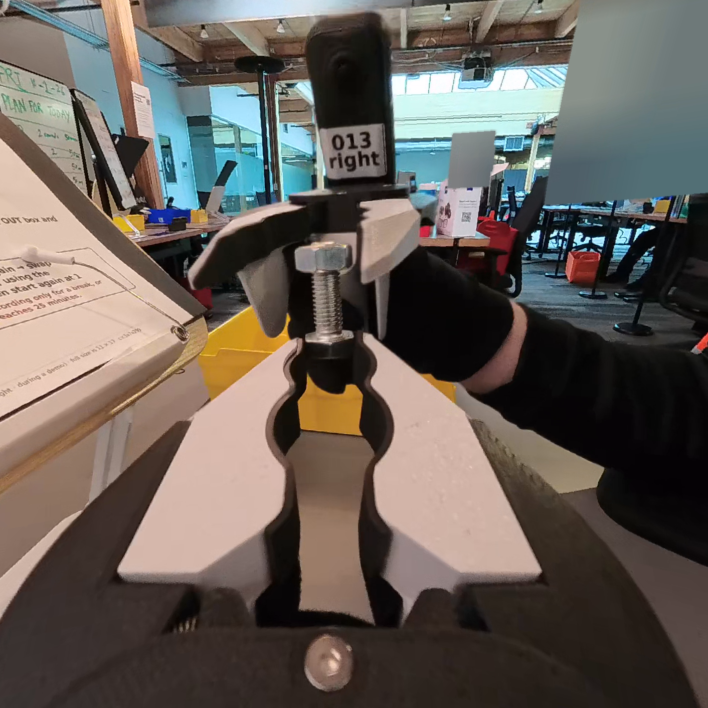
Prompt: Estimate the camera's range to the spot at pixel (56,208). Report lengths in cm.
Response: Its depth is about 27.1 cm.

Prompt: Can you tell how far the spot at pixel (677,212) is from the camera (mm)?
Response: 3142 mm.

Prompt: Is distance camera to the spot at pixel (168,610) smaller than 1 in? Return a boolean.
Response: False

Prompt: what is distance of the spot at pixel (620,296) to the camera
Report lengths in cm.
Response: 406.1 cm or so.

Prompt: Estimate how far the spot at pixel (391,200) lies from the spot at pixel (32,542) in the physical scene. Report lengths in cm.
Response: About 37.7 cm apart.

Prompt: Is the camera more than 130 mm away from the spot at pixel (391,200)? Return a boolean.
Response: True

